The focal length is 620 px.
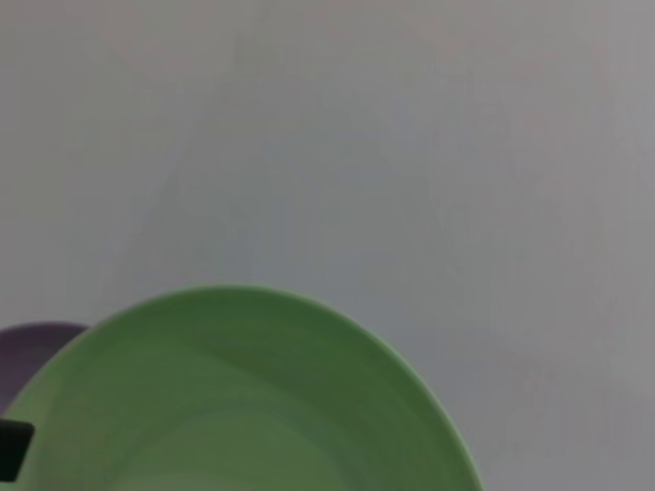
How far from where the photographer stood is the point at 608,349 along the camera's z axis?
49.7 cm

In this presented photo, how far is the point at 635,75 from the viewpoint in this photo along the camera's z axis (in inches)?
22.39

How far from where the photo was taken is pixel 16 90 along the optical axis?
2.057 ft

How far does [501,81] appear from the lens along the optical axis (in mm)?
595

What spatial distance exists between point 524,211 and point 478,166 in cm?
5.9

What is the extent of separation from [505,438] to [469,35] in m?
0.381

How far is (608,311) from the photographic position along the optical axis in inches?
19.93

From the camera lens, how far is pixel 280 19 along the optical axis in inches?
25.40

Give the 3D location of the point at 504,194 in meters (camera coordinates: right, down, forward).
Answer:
(0.152, -0.047, 0.558)

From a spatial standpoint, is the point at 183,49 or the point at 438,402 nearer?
the point at 438,402

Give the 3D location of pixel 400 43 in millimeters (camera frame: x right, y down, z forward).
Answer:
(66, -204, 622)

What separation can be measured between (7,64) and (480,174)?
48.6 cm

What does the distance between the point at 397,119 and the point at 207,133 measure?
187 mm

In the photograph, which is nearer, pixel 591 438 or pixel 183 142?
pixel 591 438

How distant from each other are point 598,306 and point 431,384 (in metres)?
0.150

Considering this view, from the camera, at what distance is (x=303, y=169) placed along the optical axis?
1.936ft

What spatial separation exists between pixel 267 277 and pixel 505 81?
11.51 inches

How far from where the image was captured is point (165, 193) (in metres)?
0.592

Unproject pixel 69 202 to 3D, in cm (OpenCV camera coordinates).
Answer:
(-25.1, -4.2, 59.0)

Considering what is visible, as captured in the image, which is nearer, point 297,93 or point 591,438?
point 591,438

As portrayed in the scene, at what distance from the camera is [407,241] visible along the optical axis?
555mm
